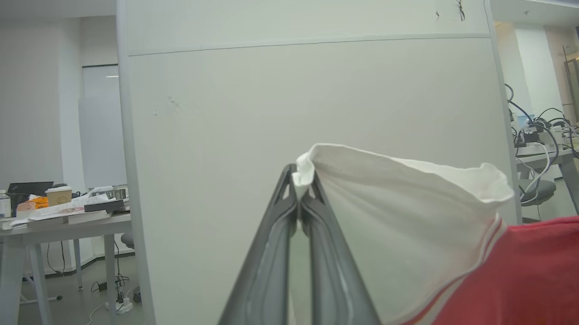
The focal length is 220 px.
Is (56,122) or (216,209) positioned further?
(56,122)

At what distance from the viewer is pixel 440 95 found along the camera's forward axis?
2.072 feet

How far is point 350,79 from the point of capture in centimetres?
61.5

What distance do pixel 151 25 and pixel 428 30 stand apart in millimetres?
779

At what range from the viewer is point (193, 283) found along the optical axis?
584 mm

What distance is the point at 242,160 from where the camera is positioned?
59.5cm

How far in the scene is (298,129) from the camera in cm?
60.6

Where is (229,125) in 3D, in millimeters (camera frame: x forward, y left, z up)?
(592, 158, 80)

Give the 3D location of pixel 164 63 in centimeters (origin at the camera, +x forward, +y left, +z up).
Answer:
(58.1, 33.1, 24.6)

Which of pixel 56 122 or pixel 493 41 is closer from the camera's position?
pixel 493 41

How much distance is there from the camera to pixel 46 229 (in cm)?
59.4

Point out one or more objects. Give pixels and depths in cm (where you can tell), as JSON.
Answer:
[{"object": "white sleeve", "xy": [407, 212]}, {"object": "pale partition wall", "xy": [271, 112], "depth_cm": 60.0}]

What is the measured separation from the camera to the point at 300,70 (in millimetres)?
606

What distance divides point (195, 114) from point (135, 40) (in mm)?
256

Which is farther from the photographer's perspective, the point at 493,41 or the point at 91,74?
the point at 91,74

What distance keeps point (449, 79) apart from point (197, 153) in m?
0.751

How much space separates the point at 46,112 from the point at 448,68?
316.2cm

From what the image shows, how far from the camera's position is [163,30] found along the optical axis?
1.906ft
